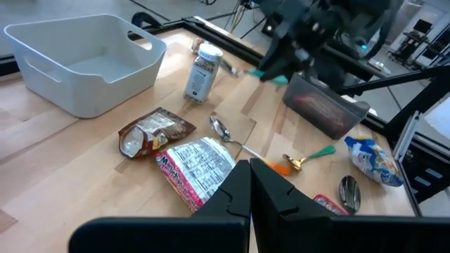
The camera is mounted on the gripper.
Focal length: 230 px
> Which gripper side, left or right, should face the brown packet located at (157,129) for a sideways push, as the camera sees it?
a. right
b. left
b
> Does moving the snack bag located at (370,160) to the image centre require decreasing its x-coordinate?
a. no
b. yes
b
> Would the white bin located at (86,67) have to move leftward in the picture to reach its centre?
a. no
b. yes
a
